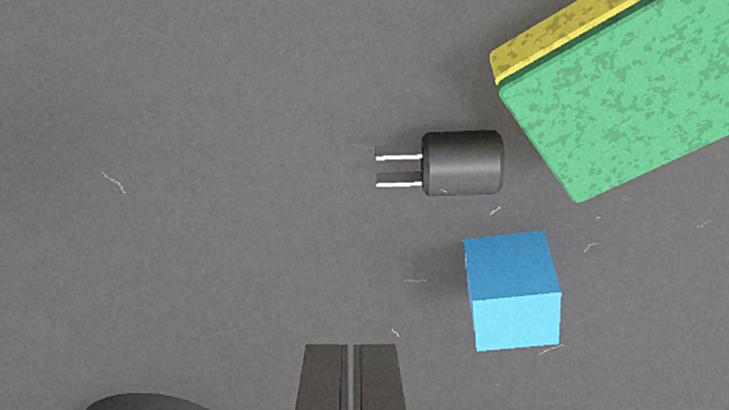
**what is distance of the sponge at (638, 76) to the camera
I need it in centimetres. Roughly is fine.**
20 centimeters or so.

**what is distance of point (719, 388) to the camera
I need it in centimetres. Roughly is fine.**
36 centimeters or so.

**what is distance of the block at (512, 290) to the camera
I need it in centimetres. Roughly is fine.**
26 centimeters or so.

